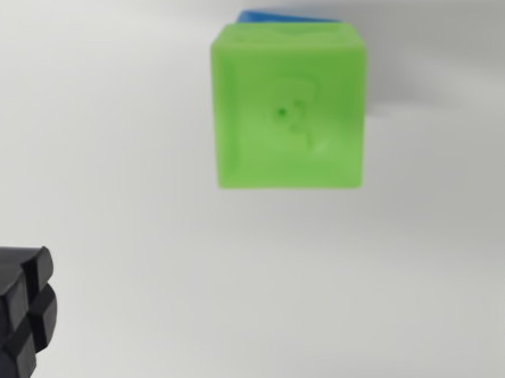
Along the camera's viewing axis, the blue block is 29.1 centimetres out.
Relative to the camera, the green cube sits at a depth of 20.6 centimetres.
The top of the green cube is 10.5 centimetres above the tabletop.
